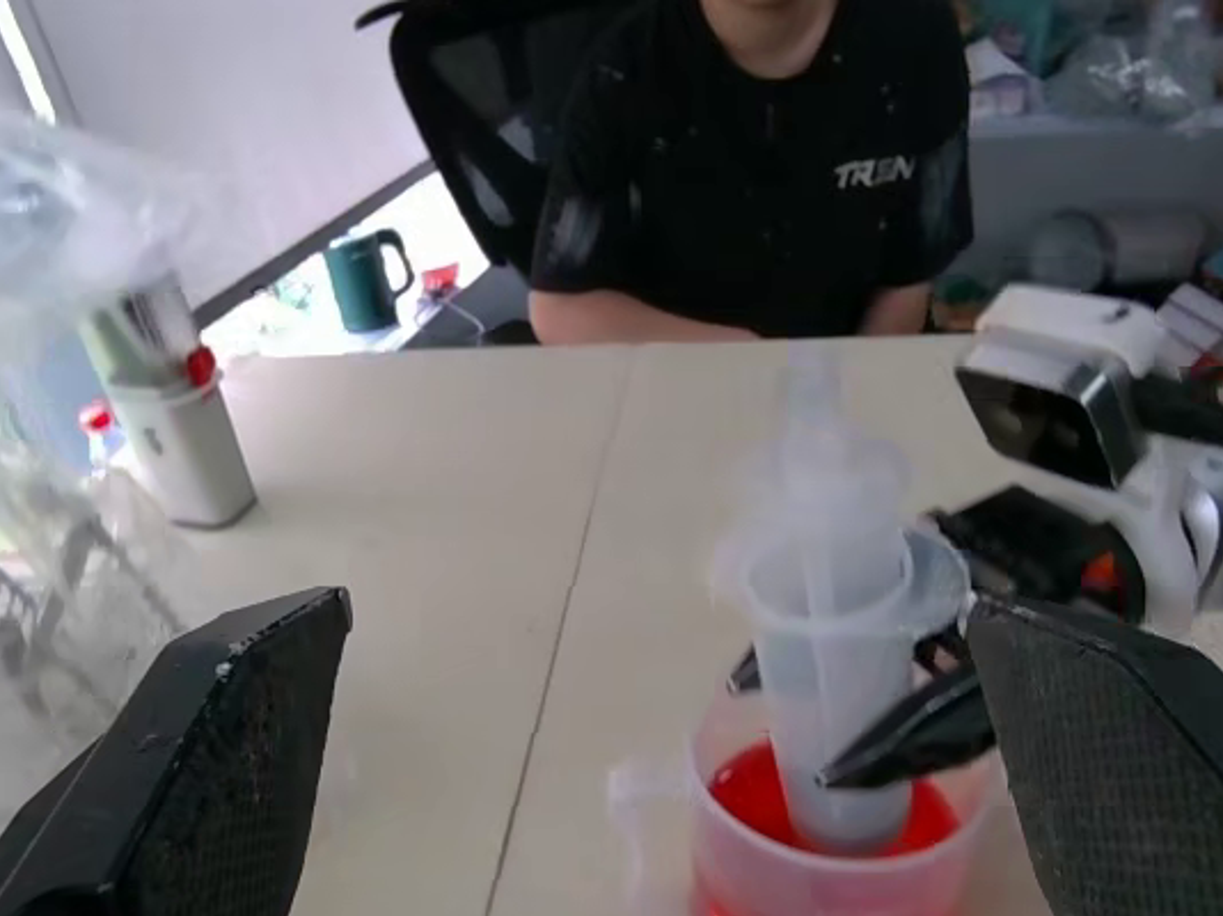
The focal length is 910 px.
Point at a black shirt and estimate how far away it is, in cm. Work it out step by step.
Location: (722, 195)
Edge pixels: (553, 168), (965, 168)
Span in the image = 965 - 553 = 412 px
Physical span ~ 41.7 cm
Depth = focal length * physical span / span in the image = 910 * 41.7 / 412 = 92.1 cm
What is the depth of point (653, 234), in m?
0.93
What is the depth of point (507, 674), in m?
0.45
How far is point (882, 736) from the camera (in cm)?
23.9
